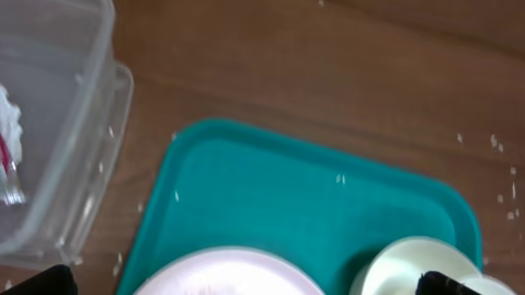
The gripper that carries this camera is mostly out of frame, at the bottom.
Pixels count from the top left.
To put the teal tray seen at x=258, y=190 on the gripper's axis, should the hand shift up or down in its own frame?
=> Down
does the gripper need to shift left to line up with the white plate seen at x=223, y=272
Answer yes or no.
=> Yes
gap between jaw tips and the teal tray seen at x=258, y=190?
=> 23.1cm
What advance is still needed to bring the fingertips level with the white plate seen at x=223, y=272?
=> 14.2cm
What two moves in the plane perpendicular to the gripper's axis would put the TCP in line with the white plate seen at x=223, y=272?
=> 1.9cm left / 13.1cm down
